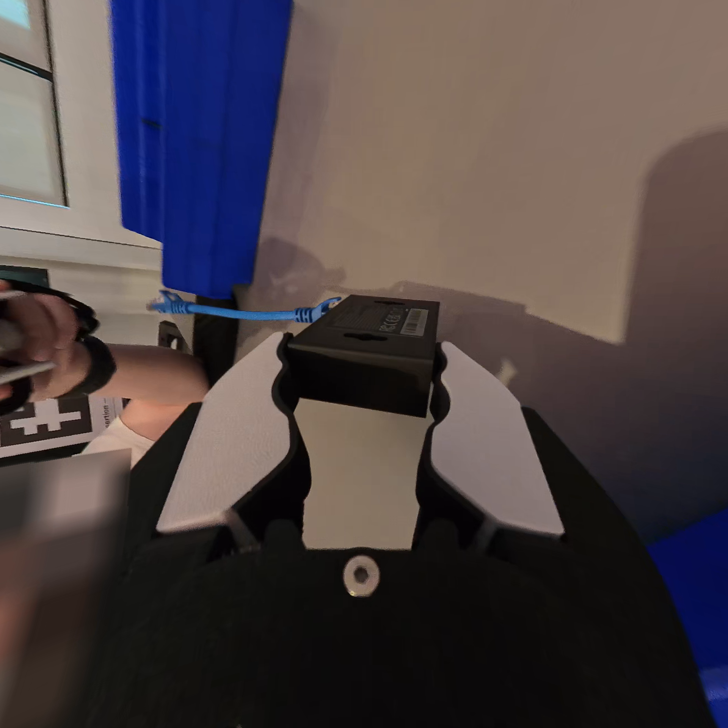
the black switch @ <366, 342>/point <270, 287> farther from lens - point <270, 287>
